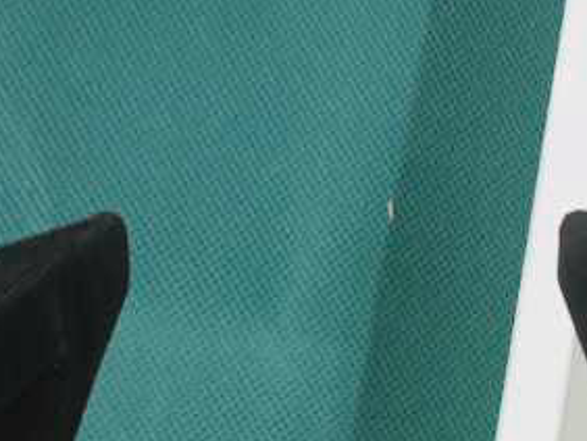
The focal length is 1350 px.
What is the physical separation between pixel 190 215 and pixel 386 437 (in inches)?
2.15

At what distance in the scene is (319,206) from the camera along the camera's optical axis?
25.1cm

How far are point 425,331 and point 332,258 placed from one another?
2.3 cm

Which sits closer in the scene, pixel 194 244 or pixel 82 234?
pixel 82 234

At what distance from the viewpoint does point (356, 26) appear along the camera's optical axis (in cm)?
25.6

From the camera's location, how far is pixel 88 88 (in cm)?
24.3

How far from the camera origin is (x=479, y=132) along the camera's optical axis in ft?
0.852

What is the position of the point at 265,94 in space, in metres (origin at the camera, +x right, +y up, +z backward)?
(-0.005, 0.023, -0.251)

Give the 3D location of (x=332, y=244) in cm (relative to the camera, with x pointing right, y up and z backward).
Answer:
(0.7, -0.4, -25.1)

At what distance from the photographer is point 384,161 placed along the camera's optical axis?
0.255 meters

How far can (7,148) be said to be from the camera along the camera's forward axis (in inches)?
9.40

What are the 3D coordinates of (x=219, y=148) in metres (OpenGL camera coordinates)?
(-0.013, 0.013, -0.248)

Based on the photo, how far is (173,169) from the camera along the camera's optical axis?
0.245 m

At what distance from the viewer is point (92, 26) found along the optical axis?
244 millimetres

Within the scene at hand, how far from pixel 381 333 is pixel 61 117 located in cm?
7.1

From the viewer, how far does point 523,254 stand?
259mm

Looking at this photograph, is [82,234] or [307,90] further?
[307,90]

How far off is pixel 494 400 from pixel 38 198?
0.303 ft

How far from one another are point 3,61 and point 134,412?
6.6cm

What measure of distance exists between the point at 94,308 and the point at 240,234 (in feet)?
0.337
